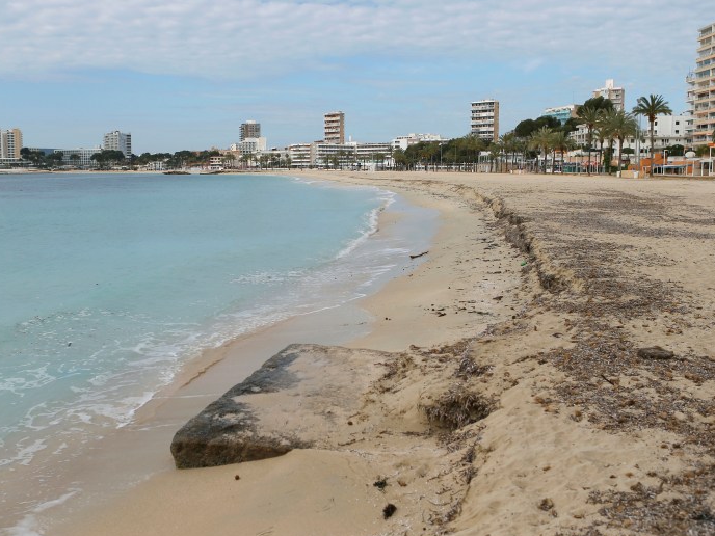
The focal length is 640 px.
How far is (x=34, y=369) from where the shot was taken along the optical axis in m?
8.44

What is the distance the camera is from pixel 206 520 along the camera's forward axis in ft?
14.5

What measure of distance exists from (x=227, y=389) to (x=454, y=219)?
71.7 feet

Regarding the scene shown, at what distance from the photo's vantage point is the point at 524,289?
36.0 ft

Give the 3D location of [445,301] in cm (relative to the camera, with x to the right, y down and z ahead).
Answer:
(146, 57, 1101)

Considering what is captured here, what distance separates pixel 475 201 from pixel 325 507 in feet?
120

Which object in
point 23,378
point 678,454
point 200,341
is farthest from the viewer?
point 200,341

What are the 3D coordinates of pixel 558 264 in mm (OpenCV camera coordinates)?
(3406, -68, 11261)

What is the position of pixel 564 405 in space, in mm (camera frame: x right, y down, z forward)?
(1505, 1005, 4864)

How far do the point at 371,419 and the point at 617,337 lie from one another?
8.88 ft

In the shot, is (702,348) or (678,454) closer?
(678,454)

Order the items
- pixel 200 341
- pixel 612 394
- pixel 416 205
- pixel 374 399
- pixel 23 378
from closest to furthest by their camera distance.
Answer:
pixel 612 394 < pixel 374 399 < pixel 23 378 < pixel 200 341 < pixel 416 205

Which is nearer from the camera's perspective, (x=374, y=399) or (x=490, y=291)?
(x=374, y=399)

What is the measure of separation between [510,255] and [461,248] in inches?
99.7

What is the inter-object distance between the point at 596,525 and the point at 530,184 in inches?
1906

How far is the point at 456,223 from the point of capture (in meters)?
26.1

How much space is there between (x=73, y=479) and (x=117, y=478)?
412 millimetres

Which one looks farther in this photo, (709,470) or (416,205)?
(416,205)

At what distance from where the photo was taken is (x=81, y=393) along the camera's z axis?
7467 millimetres

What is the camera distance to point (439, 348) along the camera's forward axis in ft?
24.6

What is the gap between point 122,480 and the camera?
5261 mm

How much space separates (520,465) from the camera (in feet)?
13.3

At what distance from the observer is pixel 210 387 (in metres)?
7.48
